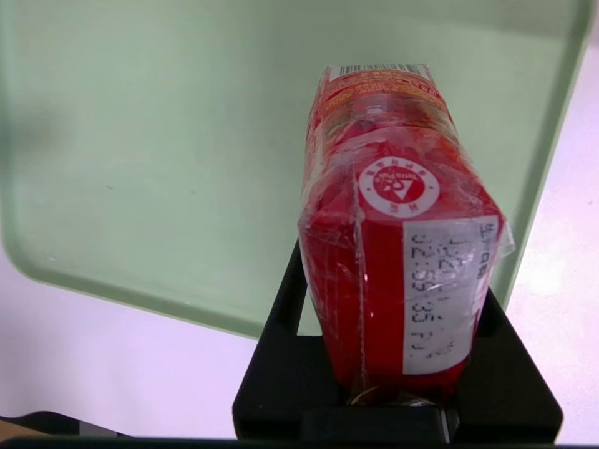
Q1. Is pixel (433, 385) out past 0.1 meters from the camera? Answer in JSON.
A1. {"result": false}

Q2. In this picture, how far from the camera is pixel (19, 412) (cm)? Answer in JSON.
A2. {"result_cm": 41}

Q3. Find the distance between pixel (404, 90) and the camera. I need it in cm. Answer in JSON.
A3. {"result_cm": 9}

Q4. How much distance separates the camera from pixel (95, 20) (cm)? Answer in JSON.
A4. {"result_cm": 29}

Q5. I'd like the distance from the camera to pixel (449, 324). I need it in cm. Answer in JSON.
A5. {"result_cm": 6}

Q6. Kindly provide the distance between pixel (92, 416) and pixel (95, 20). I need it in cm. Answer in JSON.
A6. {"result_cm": 33}

